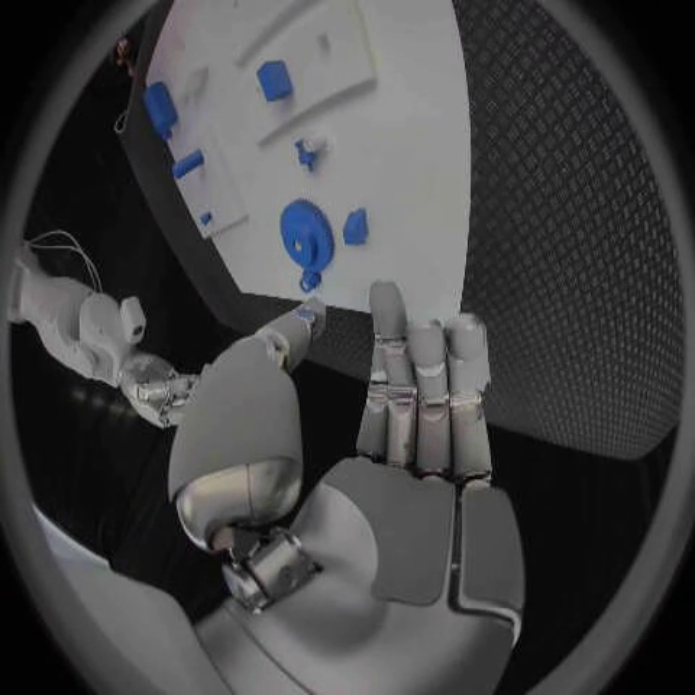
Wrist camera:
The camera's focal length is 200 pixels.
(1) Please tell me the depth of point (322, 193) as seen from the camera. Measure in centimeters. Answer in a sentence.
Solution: The camera is separated from point (322, 193) by 14.6 centimeters.
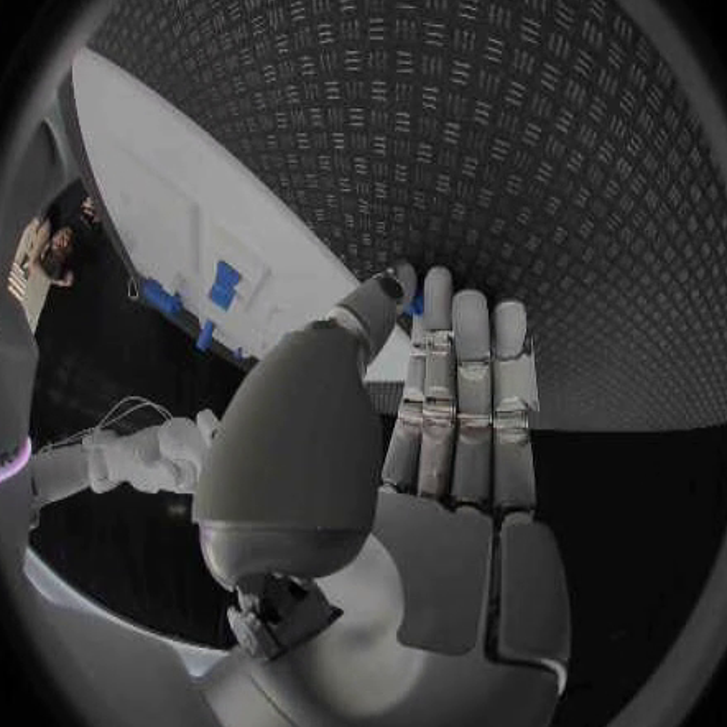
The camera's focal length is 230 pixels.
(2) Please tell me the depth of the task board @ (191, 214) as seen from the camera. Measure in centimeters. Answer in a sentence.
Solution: The camera is separated from the task board @ (191, 214) by 12.6 centimeters.
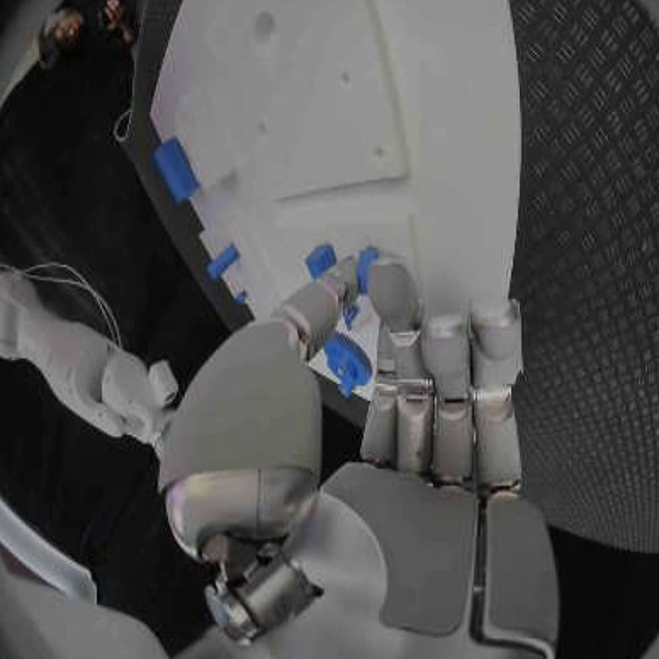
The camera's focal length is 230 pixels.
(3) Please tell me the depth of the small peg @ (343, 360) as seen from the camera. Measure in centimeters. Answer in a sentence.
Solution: The camera is separated from the small peg @ (343, 360) by 22.7 centimeters.
